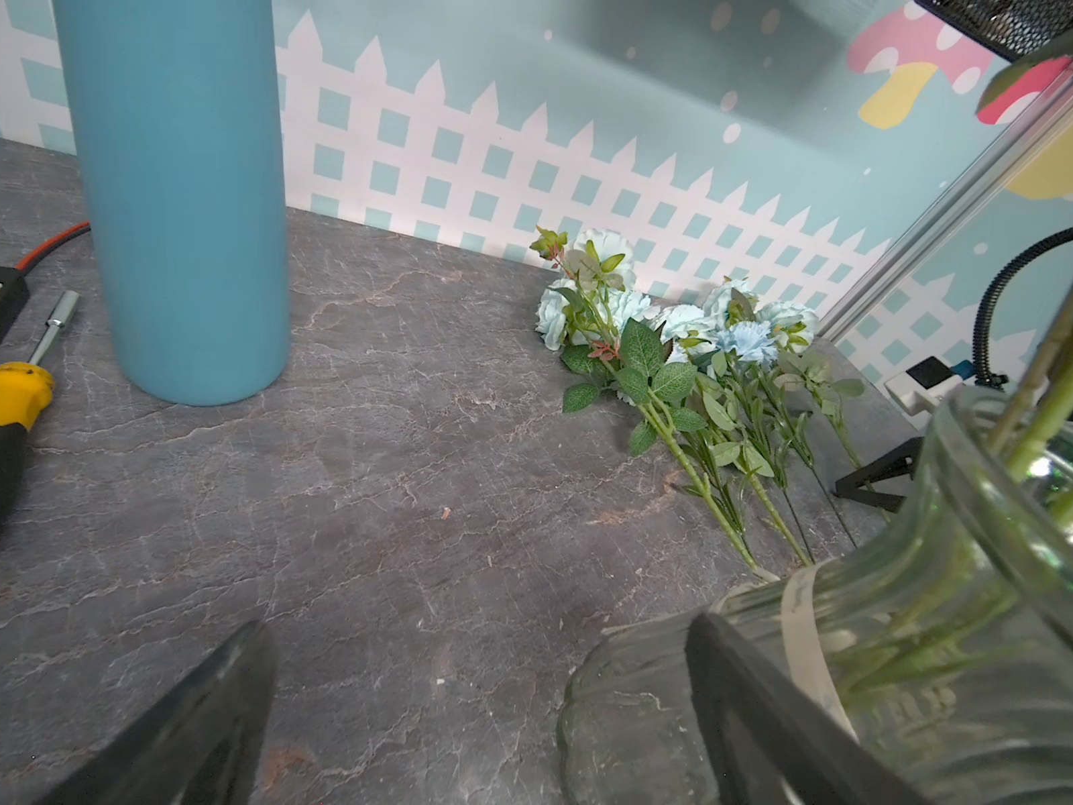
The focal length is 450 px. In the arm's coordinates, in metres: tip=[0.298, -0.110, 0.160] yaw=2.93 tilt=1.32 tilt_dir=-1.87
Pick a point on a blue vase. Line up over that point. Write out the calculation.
Blue vase: at (167, 65)
Going straight down, the gripper lands at: (368, 786)
Error right in the image ≈ -0.134 m
Error up in the image ≈ 0.165 m
Image right, in the arm's axes = (cos(yaw), sin(yaw)) = (cos(2.93), sin(2.93)) = (-0.978, 0.210)
Image up, in the arm's axes = (-sin(yaw), cos(yaw)) = (-0.210, -0.978)
Move = error right * image right + error up * image up = -0.134 * (-0.978, 0.210) + 0.165 * (-0.210, -0.978) = (0.096, -0.190) m
New position = tip + move = (0.298, -0.110) + (0.096, -0.190) = (0.394, -0.300) m
Distance to move = sqrt(0.096^2 + (-0.190)^2) = 0.213 m
Lined up before the move (within 0.02 m)? 0.213 >= 0.02, so no
